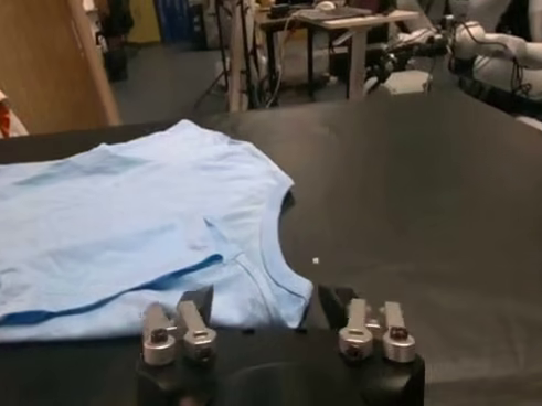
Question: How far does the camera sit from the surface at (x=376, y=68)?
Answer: about 75.8 inches

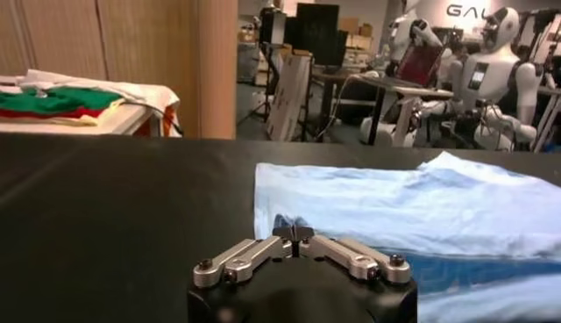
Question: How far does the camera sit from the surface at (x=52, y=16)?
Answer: about 53.1 inches

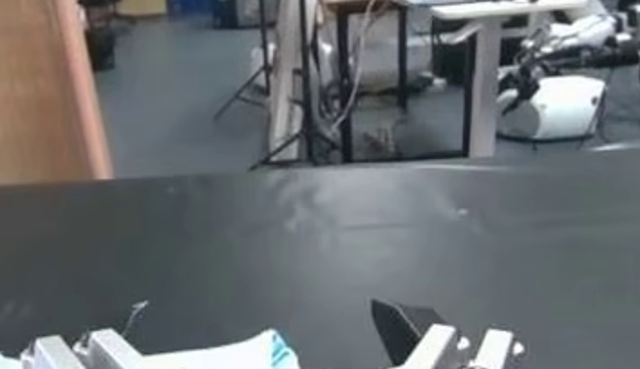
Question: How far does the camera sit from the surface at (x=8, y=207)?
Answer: about 23.7 inches

